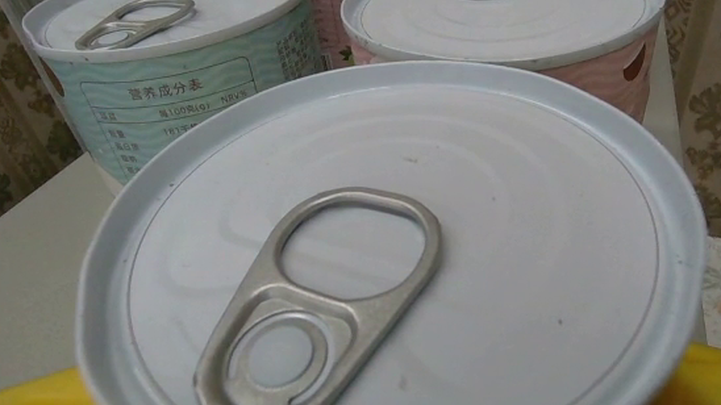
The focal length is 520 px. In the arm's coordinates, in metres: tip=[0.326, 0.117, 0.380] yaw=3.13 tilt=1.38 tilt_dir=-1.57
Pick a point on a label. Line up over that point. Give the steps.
Label: pixel (130, 107)
Going straight down, the gripper lands at: (411, 360)
Error right in the image ≈ -0.062 m
Error up in the image ≈ 0.050 m
Image right, in the arm's axes = (cos(yaw), sin(yaw)) = (cos(3.13), sin(3.13)) = (-1.000, 0.012)
Image up, in the arm's axes = (-sin(yaw), cos(yaw)) = (-0.012, -1.000)
Move = error right × image right + error up × image up = -0.062 × (-1.000, 0.012) + 0.050 × (-0.012, -1.000) = (0.061, -0.051) m
Target = tip + move = (0.326, 0.117) + (0.061, -0.051) = (0.387, 0.066) m
Distance to move = √(0.061² + (-0.051)²) = 0.080 m
Lined up already (within 0.02 m)? 0.080 ≥ 0.02, so no
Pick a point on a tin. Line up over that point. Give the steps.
Tin: pixel (569, 11)
Going straight down, the gripper lands at: (411, 360)
Error right in the image ≈ 0.038 m
Error up in the image ≈ 0.052 m
Image right, in the arm's axes = (cos(yaw), sin(yaw)) = (cos(3.13), sin(3.13)) = (-1.000, 0.012)
Image up, in the arm's axes = (-sin(yaw), cos(yaw)) = (-0.012, -1.000)
Move = error right × image right + error up × image up = 0.038 × (-1.000, 0.012) + 0.052 × (-0.012, -1.000) = (-0.039, -0.052) m
Target = tip + move = (0.326, 0.117) + (-0.039, -0.052) = (0.287, 0.065) m
Distance to move = √((-0.039)² + (-0.052)²) = 0.065 m
Lined up already (within 0.02 m)? 0.065 ≥ 0.02, so no
